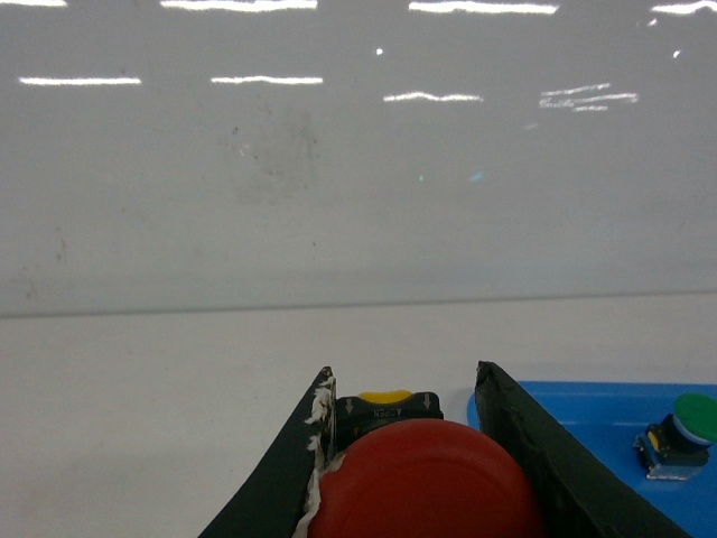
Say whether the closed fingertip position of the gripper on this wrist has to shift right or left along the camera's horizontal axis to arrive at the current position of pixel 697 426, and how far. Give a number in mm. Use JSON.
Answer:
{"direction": "right", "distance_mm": 221}

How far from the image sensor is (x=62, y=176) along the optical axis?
1.432 ft

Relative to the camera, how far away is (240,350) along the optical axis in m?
0.458

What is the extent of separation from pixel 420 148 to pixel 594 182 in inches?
7.73

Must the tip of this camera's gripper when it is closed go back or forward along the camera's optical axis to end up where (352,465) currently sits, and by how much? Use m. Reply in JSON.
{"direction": "back", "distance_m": 0.030}

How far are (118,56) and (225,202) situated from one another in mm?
155

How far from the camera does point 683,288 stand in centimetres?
55.5

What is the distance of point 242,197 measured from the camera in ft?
1.518

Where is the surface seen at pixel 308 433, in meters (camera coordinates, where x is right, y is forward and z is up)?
(-0.010, 0.074, -0.025)

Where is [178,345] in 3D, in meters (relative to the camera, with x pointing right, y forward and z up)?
(-0.194, 0.460, -0.065)

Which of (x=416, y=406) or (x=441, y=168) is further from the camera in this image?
(x=441, y=168)

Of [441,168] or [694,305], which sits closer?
[441,168]

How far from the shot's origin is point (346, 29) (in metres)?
0.400

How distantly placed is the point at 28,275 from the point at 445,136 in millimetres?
463

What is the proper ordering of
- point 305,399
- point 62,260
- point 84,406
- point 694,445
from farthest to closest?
point 62,260
point 84,406
point 694,445
point 305,399

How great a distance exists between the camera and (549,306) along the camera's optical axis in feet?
1.689

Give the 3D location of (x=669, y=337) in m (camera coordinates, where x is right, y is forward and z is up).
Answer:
(0.322, 0.482, -0.059)

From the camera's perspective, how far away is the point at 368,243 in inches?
19.56

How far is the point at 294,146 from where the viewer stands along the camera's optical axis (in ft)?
1.454

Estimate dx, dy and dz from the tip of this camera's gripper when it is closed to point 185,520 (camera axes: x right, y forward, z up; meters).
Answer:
(-0.145, 0.235, -0.155)

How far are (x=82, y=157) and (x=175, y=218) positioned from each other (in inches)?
3.88

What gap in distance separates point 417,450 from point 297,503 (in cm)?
2.0

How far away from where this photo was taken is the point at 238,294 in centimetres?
51.2

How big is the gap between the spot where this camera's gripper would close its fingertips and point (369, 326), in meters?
0.387

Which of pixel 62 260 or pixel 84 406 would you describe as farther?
pixel 62 260

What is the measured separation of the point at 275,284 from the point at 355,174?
0.504ft

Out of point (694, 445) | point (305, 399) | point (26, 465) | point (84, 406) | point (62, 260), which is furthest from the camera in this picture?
point (62, 260)
